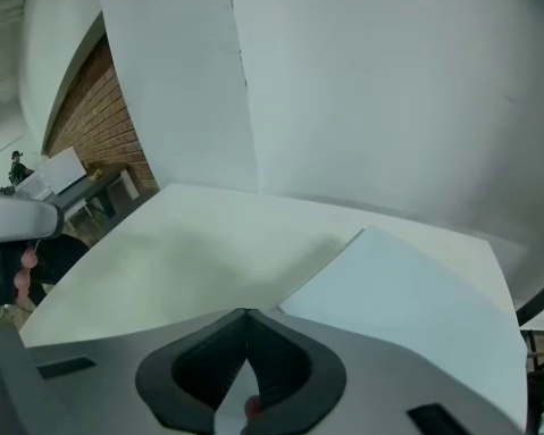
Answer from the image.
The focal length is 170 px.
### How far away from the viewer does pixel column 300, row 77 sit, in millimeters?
349 millimeters.

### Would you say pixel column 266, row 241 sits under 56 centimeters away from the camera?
Yes.

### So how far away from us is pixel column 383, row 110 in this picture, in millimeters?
332 millimeters.

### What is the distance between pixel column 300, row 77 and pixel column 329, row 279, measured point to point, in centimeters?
44 centimeters.

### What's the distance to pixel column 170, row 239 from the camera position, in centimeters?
28 centimeters.

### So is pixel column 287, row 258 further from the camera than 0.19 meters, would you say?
Yes.

